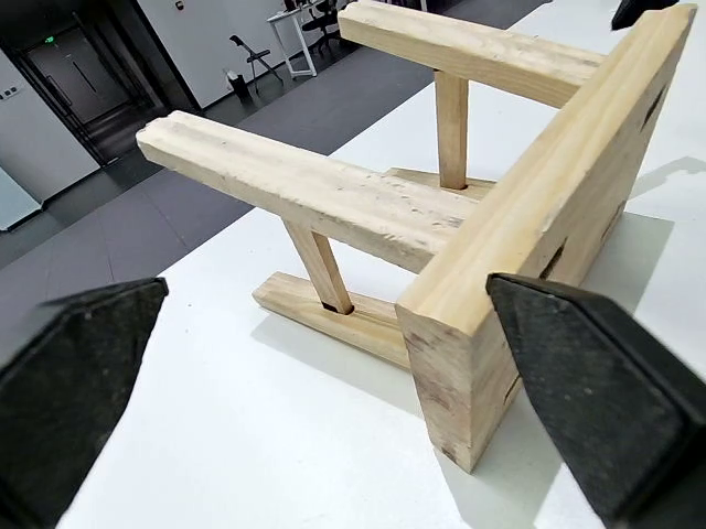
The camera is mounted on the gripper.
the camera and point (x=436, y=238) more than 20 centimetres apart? No.
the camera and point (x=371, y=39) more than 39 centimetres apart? No.
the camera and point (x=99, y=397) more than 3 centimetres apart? Yes.
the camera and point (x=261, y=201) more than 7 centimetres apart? Yes.
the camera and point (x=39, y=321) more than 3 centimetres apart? Yes.
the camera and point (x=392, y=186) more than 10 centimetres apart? Yes.
